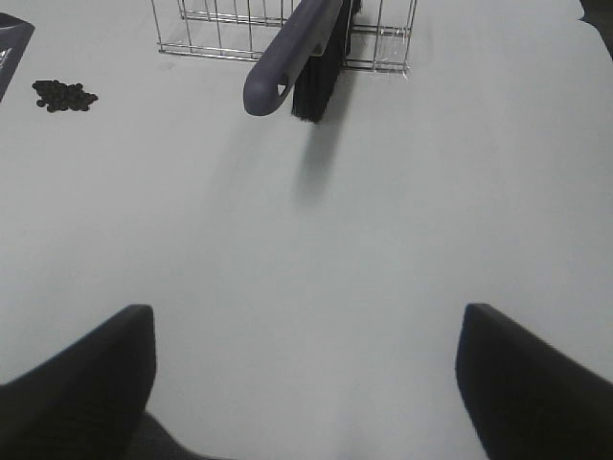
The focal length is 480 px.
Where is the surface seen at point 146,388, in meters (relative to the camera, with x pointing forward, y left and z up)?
(0.113, 0.037, -0.041)

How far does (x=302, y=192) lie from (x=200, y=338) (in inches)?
6.25

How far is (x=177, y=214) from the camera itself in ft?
1.366

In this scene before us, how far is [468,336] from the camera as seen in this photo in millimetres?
114

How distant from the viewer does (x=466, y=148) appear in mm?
477

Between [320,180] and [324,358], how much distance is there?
0.559 ft

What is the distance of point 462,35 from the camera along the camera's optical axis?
605 mm

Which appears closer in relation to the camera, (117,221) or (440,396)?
(440,396)

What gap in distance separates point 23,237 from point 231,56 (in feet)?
0.994

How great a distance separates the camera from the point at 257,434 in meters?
0.307

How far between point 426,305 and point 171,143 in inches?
11.16

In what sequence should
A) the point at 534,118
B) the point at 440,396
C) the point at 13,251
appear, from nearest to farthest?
the point at 440,396 → the point at 13,251 → the point at 534,118

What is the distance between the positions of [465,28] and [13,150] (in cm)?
53.6

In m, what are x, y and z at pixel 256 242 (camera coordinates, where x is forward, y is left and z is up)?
(0.399, 0.042, -0.025)

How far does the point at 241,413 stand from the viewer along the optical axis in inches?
12.40

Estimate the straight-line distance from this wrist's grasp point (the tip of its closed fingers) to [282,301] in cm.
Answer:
24.9

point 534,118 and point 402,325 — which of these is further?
point 534,118

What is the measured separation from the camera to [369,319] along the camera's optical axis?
0.358 metres

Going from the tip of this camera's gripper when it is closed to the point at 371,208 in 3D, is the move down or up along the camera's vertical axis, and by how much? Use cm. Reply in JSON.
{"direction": "up", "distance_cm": 3.6}

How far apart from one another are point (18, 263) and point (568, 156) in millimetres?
500

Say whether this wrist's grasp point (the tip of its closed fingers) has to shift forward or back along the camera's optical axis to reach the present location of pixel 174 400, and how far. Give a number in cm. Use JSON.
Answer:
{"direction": "forward", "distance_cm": 19.9}

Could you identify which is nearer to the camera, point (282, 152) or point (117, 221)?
point (117, 221)

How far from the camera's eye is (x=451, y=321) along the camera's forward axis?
1.177ft

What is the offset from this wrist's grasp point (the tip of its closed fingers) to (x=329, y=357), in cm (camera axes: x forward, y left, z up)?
(21.9, -1.6, -7.1)

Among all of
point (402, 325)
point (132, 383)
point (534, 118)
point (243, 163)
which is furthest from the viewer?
point (534, 118)

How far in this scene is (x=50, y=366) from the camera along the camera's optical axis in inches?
3.39

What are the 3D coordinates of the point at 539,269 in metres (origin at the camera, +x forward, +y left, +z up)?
(0.389, -0.188, -0.045)
